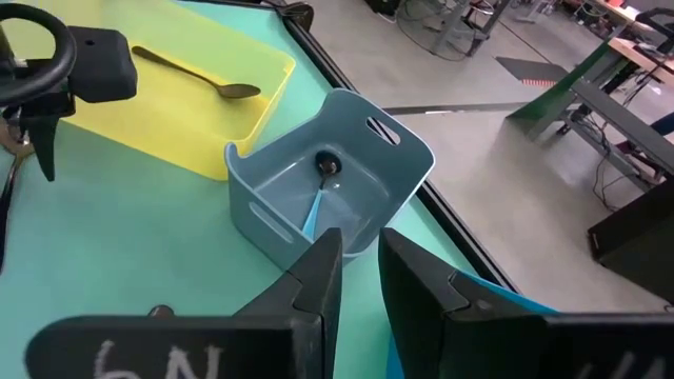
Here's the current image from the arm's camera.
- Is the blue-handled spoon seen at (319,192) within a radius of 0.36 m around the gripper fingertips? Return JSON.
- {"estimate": true}
